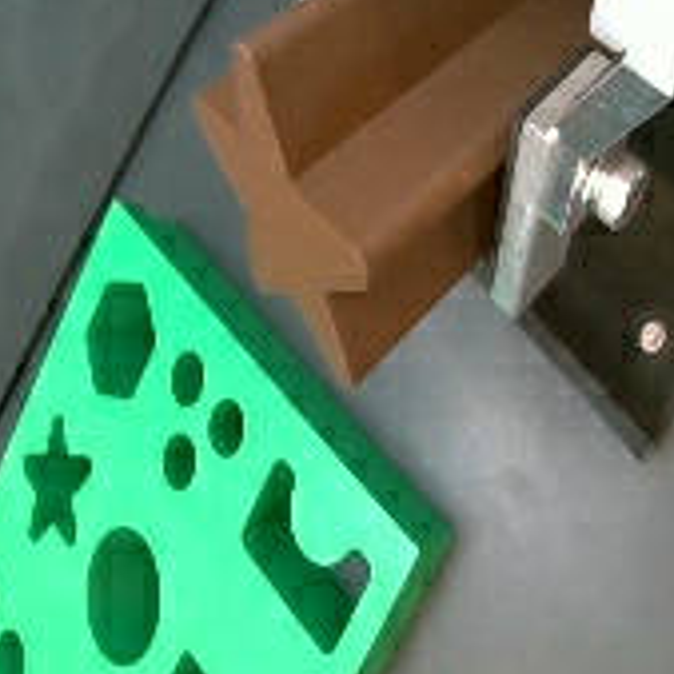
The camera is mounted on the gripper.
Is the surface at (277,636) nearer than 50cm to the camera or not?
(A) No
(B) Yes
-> (B)
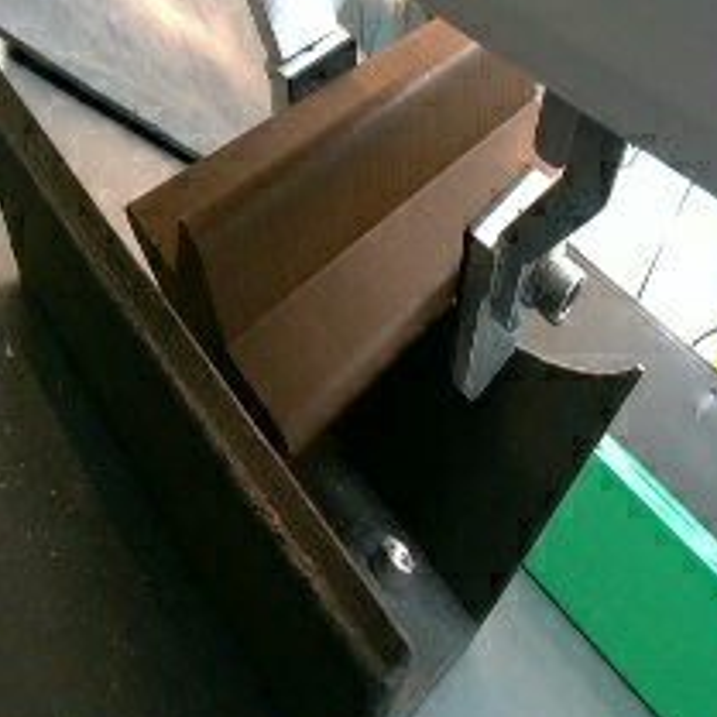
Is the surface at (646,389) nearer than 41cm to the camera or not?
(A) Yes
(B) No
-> (B)
